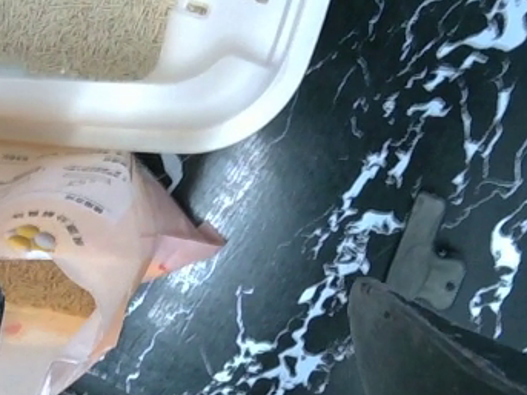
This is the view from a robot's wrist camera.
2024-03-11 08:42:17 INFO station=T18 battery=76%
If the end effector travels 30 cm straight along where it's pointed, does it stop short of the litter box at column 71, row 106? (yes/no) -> No
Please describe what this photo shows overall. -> A white plastic tray filled with tan pellets sits on a black floor with white marble-like veins. A pale pink and orange bag with a clear window showing similar pellets stands beside it. Dark gripper parts are visible at the lower right.
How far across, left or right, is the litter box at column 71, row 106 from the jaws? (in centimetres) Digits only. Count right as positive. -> -5.3
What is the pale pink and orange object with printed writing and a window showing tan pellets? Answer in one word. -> Bag
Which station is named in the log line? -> T18
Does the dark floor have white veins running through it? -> Yes, it does.
